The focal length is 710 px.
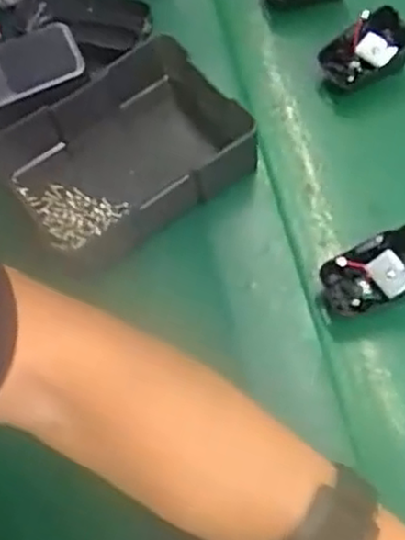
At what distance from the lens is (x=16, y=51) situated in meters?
0.52

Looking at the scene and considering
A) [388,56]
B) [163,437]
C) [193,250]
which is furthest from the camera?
[388,56]

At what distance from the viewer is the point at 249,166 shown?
0.51m

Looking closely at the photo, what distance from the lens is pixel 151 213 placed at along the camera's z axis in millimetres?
497

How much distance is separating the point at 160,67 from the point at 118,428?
30.3 cm

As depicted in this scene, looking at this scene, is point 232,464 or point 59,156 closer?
point 232,464

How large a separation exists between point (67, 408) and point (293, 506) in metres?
0.11

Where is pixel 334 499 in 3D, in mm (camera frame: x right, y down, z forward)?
(61, 106, 333)

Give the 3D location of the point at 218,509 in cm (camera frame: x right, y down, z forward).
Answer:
(0.7, 10.8, 32.7)

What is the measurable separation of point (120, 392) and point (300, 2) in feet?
1.29

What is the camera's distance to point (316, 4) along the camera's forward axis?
573mm

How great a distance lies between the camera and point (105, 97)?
53.7 centimetres

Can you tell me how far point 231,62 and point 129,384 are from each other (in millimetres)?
340

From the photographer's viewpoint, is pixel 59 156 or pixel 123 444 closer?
pixel 123 444

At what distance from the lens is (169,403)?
32.1 centimetres

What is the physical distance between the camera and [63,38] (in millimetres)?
527

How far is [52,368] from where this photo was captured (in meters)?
0.32

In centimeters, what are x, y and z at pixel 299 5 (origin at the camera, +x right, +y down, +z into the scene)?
(7.9, -21.6, 57.5)

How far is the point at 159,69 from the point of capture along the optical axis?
1.737 feet

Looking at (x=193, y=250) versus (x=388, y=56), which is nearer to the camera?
(x=193, y=250)

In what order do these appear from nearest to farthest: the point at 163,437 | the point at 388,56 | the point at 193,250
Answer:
the point at 163,437, the point at 193,250, the point at 388,56

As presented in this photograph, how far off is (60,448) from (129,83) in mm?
296

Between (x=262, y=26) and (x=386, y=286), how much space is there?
249 millimetres
